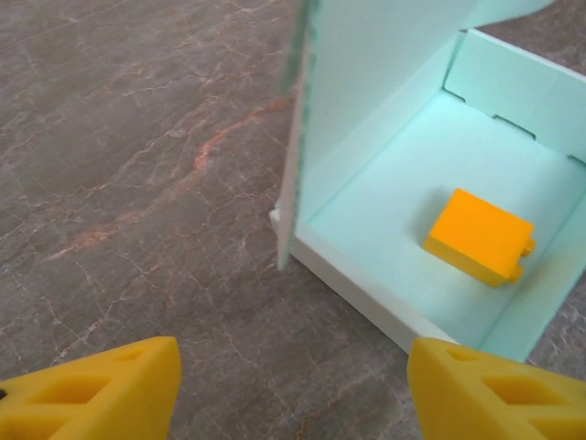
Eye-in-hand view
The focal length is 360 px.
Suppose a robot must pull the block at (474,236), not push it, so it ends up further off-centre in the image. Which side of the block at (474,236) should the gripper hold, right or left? right
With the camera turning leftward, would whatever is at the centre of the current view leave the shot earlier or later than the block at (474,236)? later
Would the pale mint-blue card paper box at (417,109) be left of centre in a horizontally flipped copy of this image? yes
